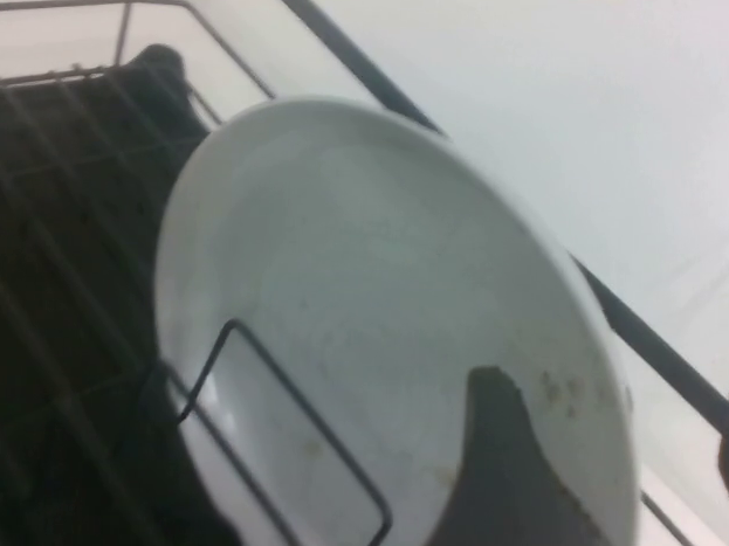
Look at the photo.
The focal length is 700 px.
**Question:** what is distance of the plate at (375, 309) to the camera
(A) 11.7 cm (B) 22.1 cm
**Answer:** (B) 22.1 cm

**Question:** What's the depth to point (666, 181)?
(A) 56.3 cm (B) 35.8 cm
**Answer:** (B) 35.8 cm

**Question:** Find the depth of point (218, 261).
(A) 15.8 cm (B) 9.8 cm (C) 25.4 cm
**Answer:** (C) 25.4 cm

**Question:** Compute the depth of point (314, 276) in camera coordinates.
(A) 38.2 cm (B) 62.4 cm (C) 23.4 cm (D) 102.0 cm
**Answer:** (C) 23.4 cm

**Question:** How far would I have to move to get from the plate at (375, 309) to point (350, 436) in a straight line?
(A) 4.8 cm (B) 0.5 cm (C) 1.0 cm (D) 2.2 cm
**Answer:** (A) 4.8 cm

